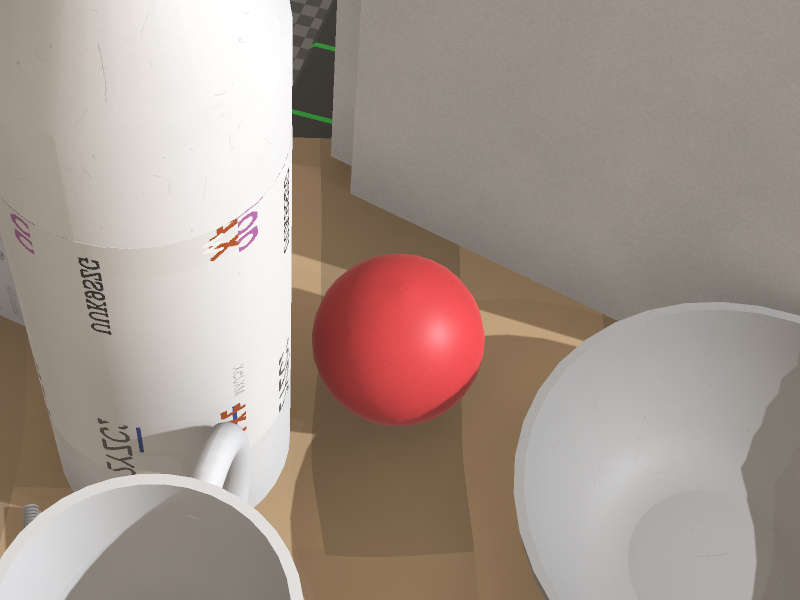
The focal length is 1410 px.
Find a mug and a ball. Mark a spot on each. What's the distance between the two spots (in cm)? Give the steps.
Mug: pixel (157, 537), depth ≈ 37.4 cm
Ball: pixel (398, 339), depth ≈ 43.5 cm
Gap in the image plane ≈ 8.2 cm
Depth gap = 43.5 - 37.4 = 6.1 cm
Straight-line distance = sqrt(gap in the image plane^2 + depth gap^2) = sqrt(8.2^2 + 6.1^2) = 10.2 cm
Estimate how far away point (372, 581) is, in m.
0.443
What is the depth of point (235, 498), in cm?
34.9
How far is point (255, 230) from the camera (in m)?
0.344
